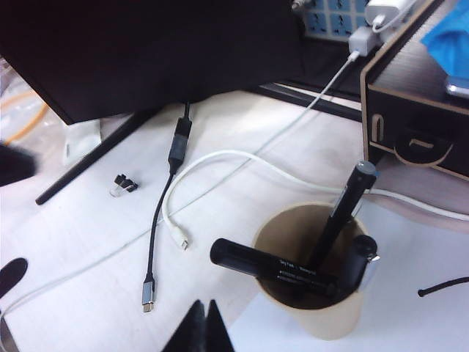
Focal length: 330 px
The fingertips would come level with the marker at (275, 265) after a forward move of 8.4 centimeters.
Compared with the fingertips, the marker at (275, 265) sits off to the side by 3.0 centimeters right.
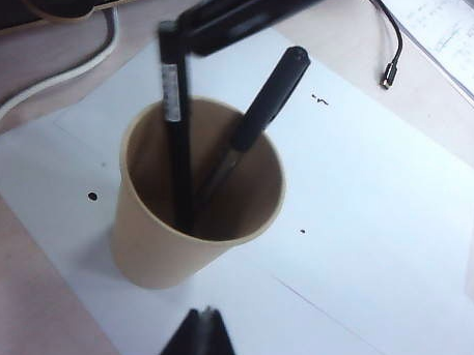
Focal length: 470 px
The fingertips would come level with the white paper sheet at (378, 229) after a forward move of 21.0 centimeters.
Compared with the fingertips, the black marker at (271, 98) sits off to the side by 1.6 centimeters right.
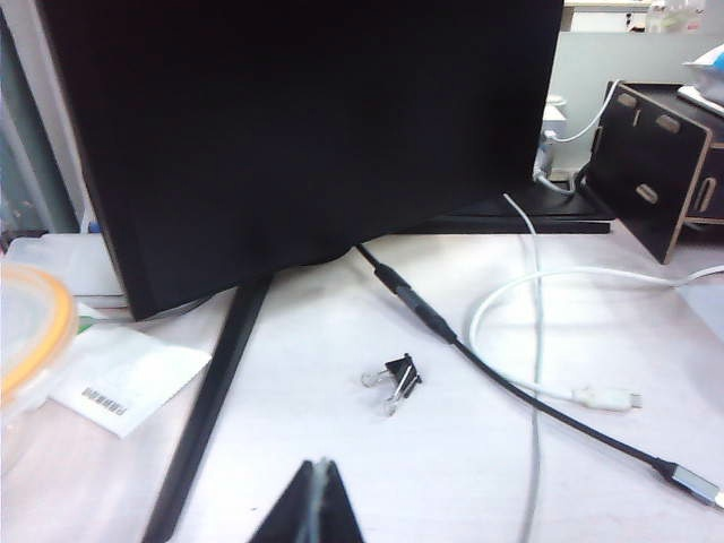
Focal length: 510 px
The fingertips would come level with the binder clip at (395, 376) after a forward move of 17.4 centimeters.
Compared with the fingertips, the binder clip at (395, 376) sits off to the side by 2.2 centimeters right.
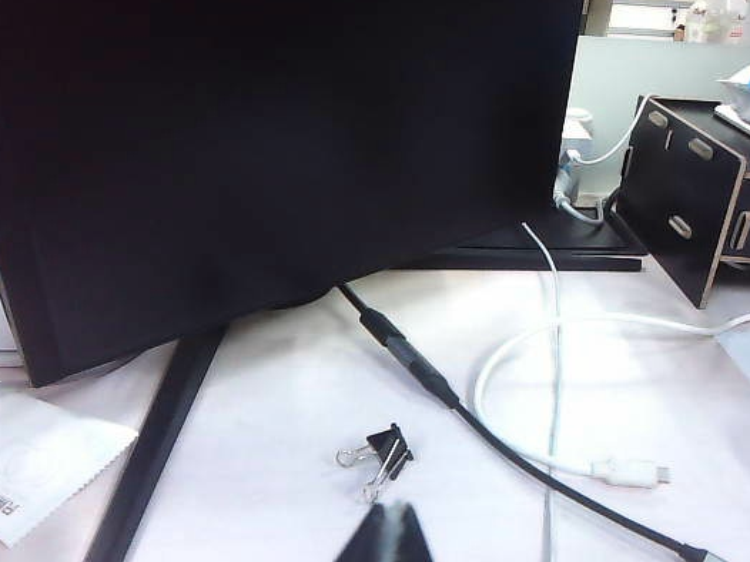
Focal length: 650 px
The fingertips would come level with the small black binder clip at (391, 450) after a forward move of 16.7 centimeters.
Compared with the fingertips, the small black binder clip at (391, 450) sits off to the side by 2.5 centimeters left.
